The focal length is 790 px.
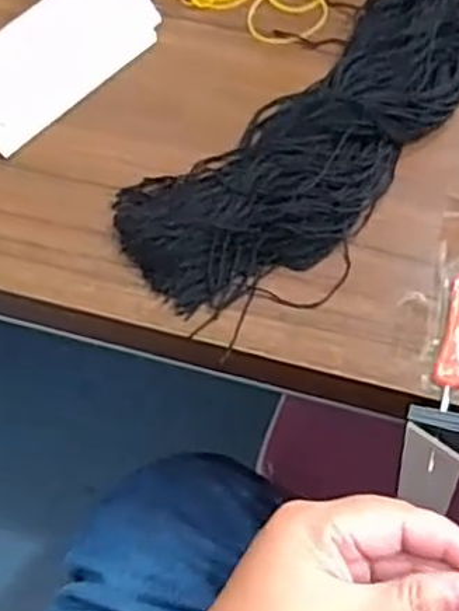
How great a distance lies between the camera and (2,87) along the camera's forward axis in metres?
0.494

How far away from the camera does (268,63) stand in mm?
510

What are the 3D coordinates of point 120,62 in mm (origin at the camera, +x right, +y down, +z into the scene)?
(-69, -155, 517)

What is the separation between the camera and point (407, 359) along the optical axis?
403 mm

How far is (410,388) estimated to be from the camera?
39.6cm

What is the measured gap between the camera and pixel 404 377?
0.398 metres

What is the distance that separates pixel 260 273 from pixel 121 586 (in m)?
0.237

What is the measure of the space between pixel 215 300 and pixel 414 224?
0.121 metres

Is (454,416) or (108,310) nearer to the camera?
(454,416)

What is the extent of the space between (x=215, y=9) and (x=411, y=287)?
243 mm

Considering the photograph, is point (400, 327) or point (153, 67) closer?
point (400, 327)

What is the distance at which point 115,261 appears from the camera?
17.65 inches

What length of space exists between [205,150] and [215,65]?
68 millimetres

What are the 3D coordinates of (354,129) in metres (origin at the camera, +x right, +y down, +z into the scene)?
(0.071, -0.099, 0.447)

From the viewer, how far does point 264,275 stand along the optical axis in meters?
0.434

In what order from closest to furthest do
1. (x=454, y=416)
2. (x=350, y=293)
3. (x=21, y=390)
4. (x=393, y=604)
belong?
(x=393, y=604) → (x=454, y=416) → (x=350, y=293) → (x=21, y=390)

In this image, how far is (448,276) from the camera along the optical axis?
0.422m

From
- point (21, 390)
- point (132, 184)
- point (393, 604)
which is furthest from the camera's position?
point (21, 390)

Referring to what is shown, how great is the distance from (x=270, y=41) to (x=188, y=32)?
0.054 metres

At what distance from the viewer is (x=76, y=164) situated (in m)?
0.485

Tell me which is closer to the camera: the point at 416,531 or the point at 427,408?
the point at 416,531

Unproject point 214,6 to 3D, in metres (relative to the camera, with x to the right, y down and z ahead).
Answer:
(-0.009, -0.198, 0.535)

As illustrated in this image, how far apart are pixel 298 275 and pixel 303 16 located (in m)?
0.195
